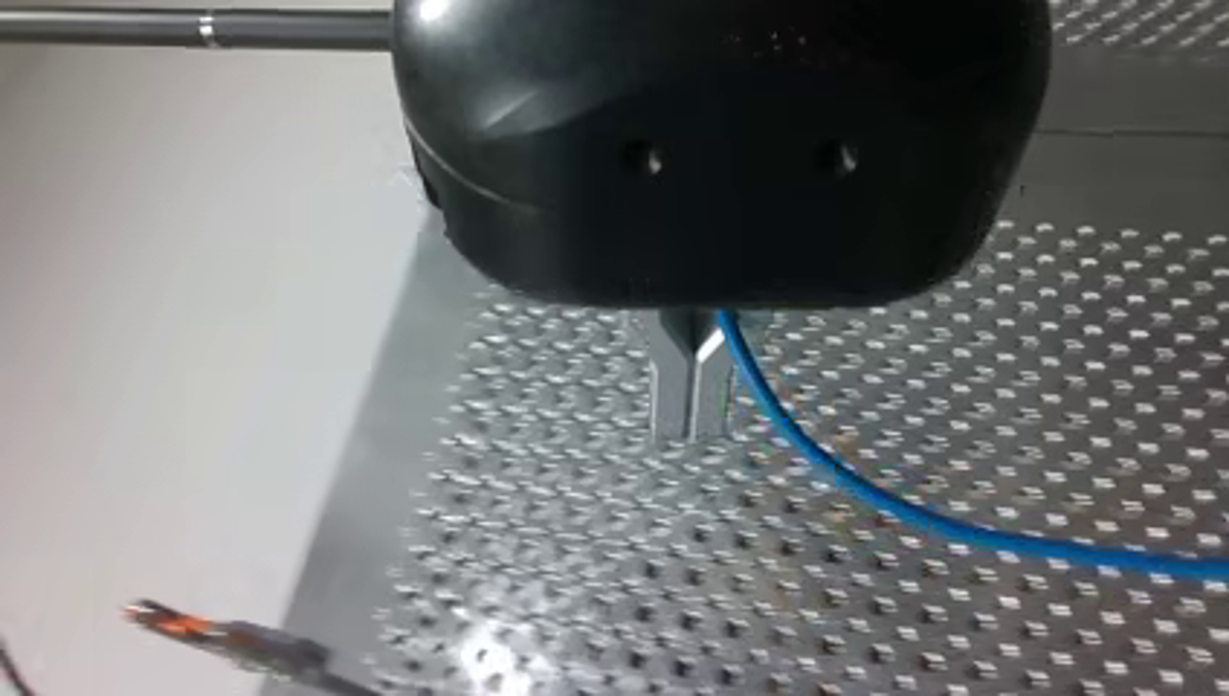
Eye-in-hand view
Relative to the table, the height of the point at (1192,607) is 0 mm.
